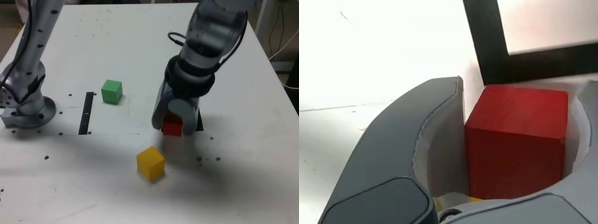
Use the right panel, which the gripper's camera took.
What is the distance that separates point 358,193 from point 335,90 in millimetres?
164

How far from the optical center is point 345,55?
20.5cm

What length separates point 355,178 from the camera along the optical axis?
8.1cm

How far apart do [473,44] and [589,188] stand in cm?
12.1

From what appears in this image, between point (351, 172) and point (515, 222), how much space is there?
0.150 ft

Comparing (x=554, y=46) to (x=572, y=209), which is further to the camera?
(x=554, y=46)

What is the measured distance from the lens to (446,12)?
0.167 m

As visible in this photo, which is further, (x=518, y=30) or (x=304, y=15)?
(x=304, y=15)

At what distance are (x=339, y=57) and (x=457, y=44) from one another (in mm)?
85

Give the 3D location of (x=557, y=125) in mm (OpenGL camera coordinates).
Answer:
(44, -6, -121)

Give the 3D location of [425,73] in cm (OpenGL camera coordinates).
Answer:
(-1.4, 2.4, -19.1)

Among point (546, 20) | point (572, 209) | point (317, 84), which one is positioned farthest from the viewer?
point (317, 84)

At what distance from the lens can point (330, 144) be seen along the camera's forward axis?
258mm

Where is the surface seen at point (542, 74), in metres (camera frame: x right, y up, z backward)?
(0.052, 0.021, -0.166)

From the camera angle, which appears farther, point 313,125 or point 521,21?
point 313,125

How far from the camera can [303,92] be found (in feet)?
0.778

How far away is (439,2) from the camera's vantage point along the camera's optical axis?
0.165 metres

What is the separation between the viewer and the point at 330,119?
24.3cm

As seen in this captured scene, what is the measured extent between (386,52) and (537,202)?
0.153m

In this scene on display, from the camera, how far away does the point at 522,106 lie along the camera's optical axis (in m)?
0.136

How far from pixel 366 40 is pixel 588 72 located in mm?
133

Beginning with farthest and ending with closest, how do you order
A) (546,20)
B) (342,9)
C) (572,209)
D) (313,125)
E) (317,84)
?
(313,125)
(317,84)
(342,9)
(546,20)
(572,209)

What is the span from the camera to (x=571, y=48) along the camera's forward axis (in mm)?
154
